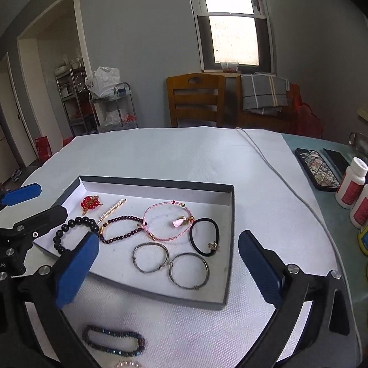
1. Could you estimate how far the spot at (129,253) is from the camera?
21.3 cm
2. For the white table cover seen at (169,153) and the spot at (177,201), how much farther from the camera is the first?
13.7 cm
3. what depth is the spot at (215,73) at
97.9 cm
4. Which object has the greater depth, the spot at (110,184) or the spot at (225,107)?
The spot at (225,107)
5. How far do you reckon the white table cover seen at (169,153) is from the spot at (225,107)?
82.9 cm
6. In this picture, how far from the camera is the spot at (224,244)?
21.8 cm
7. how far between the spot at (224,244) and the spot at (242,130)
39.7 cm
